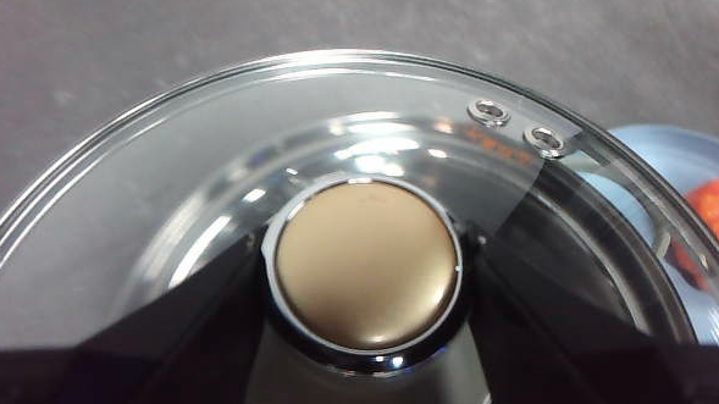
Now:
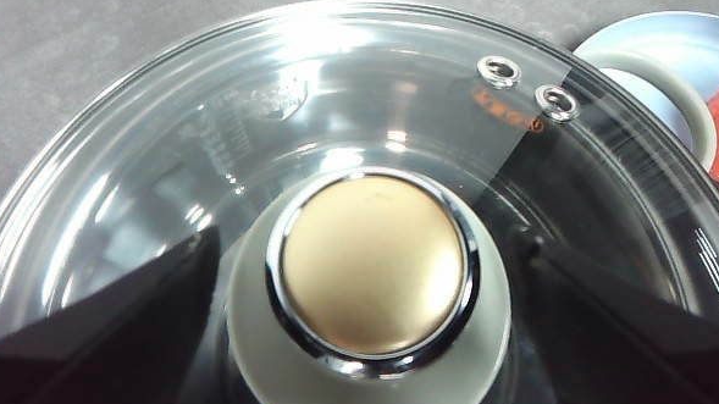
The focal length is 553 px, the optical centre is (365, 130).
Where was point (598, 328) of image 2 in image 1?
on the gripper
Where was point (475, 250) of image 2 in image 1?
moved
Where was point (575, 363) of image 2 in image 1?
on the gripper
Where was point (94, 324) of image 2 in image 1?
on the gripper
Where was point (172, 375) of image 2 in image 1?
on the gripper
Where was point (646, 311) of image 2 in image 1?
on the gripper
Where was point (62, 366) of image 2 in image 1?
on the gripper
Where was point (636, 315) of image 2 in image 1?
on the gripper
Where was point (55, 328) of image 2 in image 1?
on the gripper
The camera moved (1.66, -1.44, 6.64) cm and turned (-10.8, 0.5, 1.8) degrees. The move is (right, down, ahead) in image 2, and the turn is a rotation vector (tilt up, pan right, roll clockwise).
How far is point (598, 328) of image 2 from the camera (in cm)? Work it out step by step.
Match in image 1: it moves with the camera, so can't triangulate
Depth by eye ≈ 9.3 cm
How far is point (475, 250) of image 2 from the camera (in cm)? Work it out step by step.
Match in image 1: it moved, so can't triangulate
Depth by eye ≈ 12.6 cm
